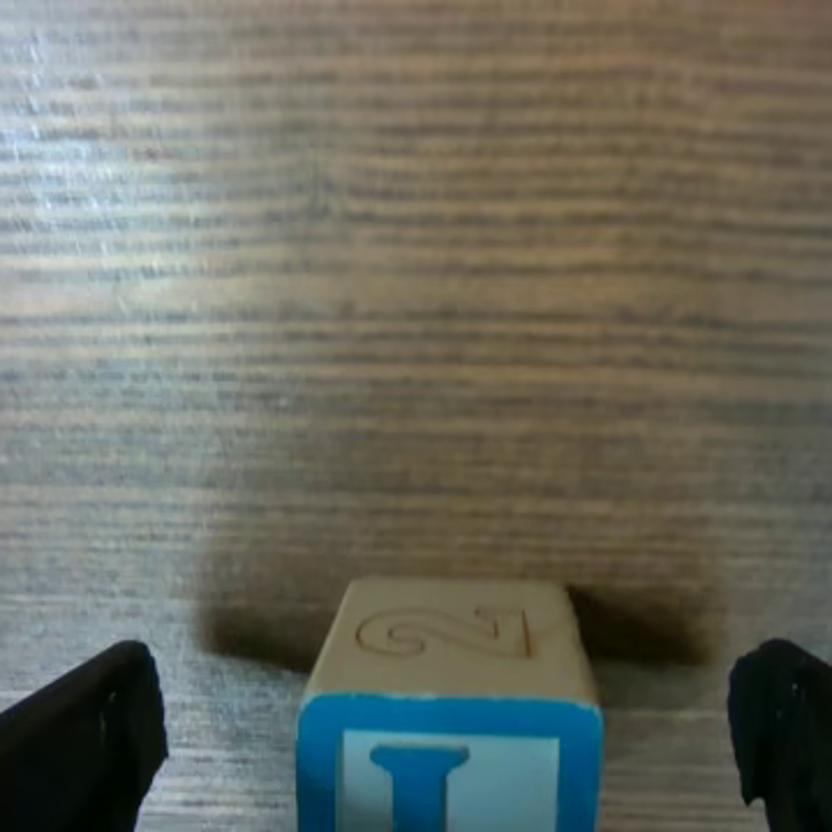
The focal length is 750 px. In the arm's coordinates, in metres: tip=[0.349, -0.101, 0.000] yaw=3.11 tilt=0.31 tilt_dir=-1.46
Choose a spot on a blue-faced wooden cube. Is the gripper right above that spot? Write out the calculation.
Blue-faced wooden cube: at (449, 717)
Where the gripper would land: (452, 683)
Offset right in the picture ≈ 0.001 m
Offset up in the picture ≈ 0.007 m (measured parallel to the ground, though from here the point appears below the landing spot)
Picture right, in the arm's axes = (cos(yaw), sin(yaw)) = (cos(3.11), sin(3.11)) = (-1.000, 0.032)
Picture up, in the arm's axes = (-sin(yaw), cos(yaw)) = (-0.032, -1.000)
Move = offset right * picture right + offset up * picture up = 0.001 * (-1.000, 0.032) + 0.007 * (-0.032, -1.000) = (-0.001, -0.007) m
Target = tip + move = (0.349, -0.101) + (-0.001, -0.007) = (0.348, -0.108) m
Distance to move = sqrt((-0.001)^2 + (-0.007)^2) = 0.007 m
Lined up (within 0.02 m)? 0.007 < 0.02, so yes
